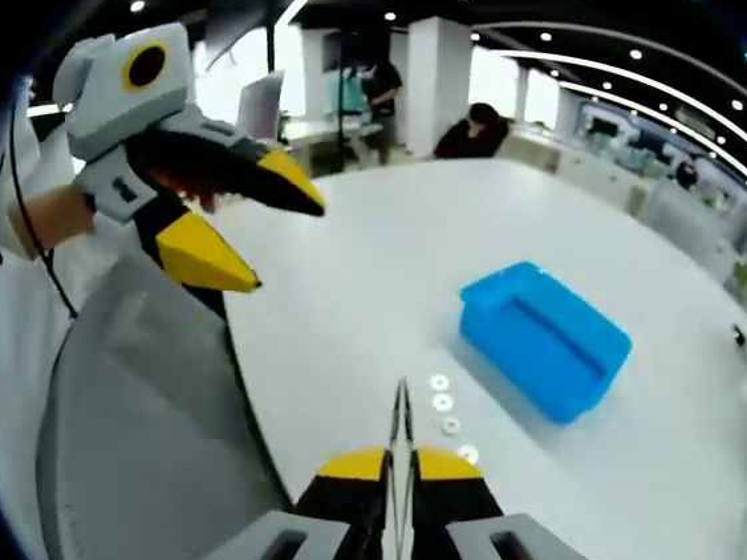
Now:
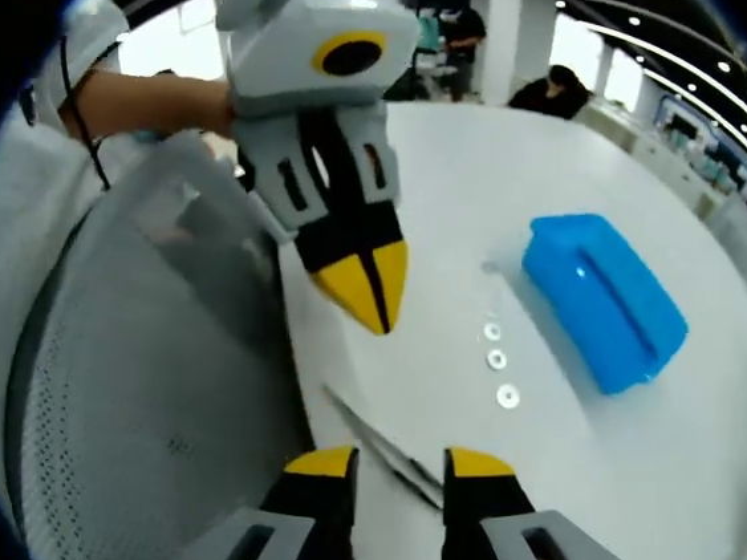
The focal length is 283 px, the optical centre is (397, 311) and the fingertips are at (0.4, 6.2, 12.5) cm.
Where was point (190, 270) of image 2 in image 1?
[159, 377]
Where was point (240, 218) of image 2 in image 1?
[194, 318]
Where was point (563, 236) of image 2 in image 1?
[493, 295]
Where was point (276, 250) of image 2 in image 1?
[230, 345]
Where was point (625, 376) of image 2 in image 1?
[577, 403]
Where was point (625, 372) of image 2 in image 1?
[576, 399]
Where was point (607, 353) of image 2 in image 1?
[552, 393]
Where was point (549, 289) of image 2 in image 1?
[488, 349]
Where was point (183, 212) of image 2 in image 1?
[141, 314]
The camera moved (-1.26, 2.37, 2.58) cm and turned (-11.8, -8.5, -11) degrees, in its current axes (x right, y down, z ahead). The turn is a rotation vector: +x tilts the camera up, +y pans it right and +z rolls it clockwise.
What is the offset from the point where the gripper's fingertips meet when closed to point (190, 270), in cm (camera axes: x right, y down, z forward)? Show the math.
Same point in image 1: (159, 377)
Lens distortion: too large to triangulate
Depth by eye ≈ 17.8 cm
Right of the camera ≈ -16.4 cm
Down from the camera ≈ -3.3 cm
Offset = (right, down, depth) − fingertips = (-16.4, -3.3, 17.8) − (0.4, 6.2, 12.5) = (-16.8, -9.5, 5.3) cm
Between the fingers? no
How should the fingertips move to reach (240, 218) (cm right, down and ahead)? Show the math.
Same point in image 1: (194, 318)
Lens distortion: too large to triangulate
Depth by eye ≈ 25.5 cm
Right of the camera ≈ -16.6 cm
Down from the camera ≈ -9.9 cm
Offset = (right, down, depth) − fingertips = (-16.6, -9.9, 25.5) − (0.4, 6.2, 12.5) = (-17.0, -16.1, 13.0) cm
Between the fingers? no
